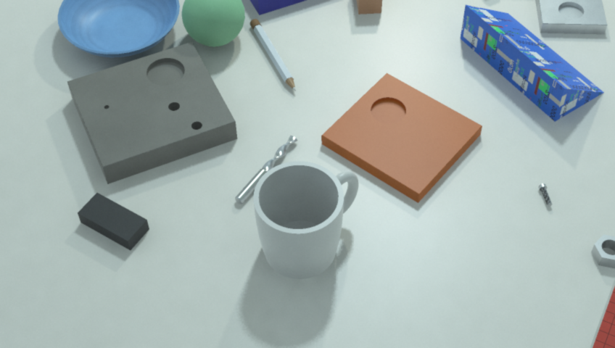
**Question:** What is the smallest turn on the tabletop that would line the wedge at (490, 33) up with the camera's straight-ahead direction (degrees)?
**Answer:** 34°.

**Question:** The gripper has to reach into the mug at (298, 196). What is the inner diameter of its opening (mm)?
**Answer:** 68mm.

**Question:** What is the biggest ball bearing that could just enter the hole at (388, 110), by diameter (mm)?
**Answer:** 36mm.

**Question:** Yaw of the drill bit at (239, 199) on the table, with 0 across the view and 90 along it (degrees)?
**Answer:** 56°.

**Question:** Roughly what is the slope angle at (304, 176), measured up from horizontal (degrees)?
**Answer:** 89°.

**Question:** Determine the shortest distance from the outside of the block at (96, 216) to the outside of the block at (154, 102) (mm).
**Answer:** 22mm.

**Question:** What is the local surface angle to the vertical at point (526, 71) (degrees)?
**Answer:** 0°.

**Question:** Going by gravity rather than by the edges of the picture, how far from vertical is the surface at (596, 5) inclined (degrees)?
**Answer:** 90°.

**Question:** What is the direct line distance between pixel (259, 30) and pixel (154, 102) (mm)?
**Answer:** 158mm.

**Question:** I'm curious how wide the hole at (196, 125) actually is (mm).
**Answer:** 11mm.

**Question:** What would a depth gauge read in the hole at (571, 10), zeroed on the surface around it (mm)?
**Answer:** 5mm.

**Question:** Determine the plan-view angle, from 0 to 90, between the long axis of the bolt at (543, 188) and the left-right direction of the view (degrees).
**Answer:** 80°.

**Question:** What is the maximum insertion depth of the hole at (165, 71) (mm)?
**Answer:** 6mm.

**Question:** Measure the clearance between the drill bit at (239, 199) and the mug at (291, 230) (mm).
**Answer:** 40mm.

